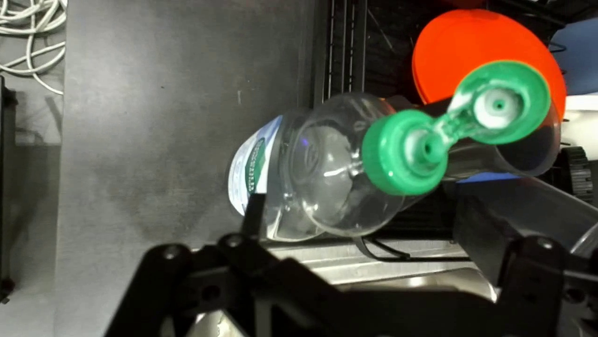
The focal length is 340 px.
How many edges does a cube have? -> A cube has twelve edges.
I'm trying to tell which is farther from the camera, the spot at pixel (100, 299) or the spot at pixel (16, 106). -> The spot at pixel (16, 106)
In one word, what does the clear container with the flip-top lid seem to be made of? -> Plastic
Which is more close to camera, the spot at pixel (533, 267) or the spot at pixel (239, 192)? -> The spot at pixel (533, 267)
Give the depth of the bottle seen at (327, 173) relative to the camera. -> 5.8 inches
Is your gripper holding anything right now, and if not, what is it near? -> My gripper doesn't appear to be holding anything, but it is near a clear bottle with a green cap.
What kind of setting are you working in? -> A dark countertop beside a metal sink
